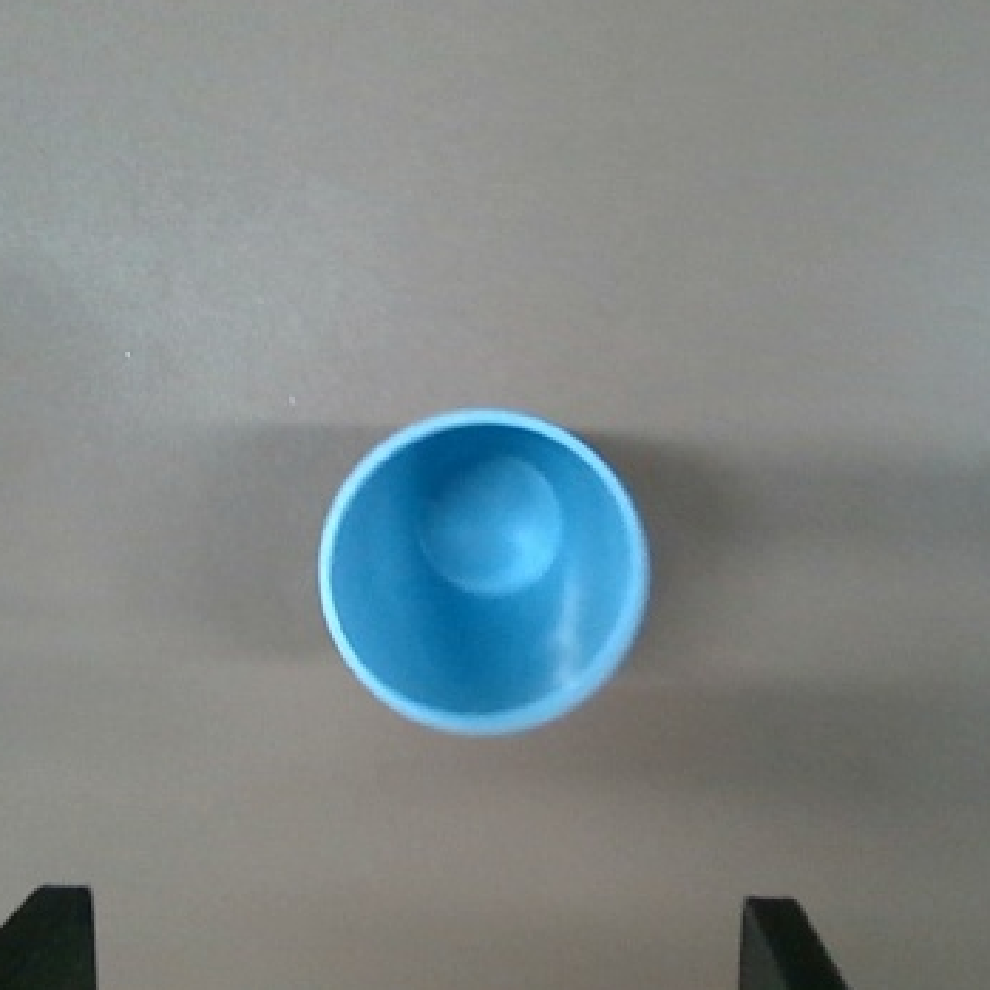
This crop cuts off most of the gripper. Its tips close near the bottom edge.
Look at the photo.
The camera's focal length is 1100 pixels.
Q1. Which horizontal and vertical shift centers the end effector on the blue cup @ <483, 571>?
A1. 0.8 centimetres right, then 3.4 centimetres up

